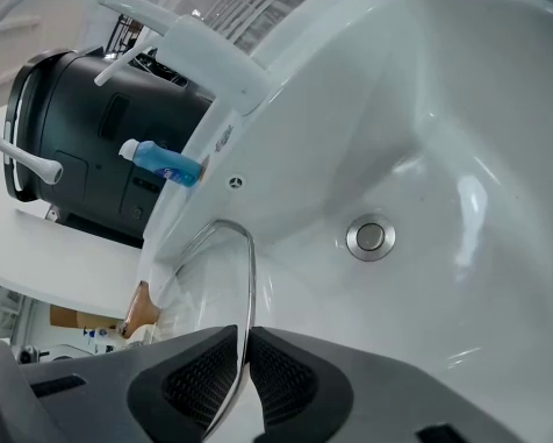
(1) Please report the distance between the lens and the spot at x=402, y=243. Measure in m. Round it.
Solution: Its depth is about 0.18 metres.
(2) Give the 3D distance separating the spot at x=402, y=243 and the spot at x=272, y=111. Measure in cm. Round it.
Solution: Straight line: 20 centimetres.
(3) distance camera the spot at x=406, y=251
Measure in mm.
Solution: Estimated at 173 millimetres.
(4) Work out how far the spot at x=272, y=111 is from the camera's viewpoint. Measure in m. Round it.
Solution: Looks like 0.16 metres.
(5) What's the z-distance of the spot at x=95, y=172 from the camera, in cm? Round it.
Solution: About 35 centimetres from the camera.
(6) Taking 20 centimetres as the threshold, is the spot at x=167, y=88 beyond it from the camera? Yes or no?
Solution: Yes.
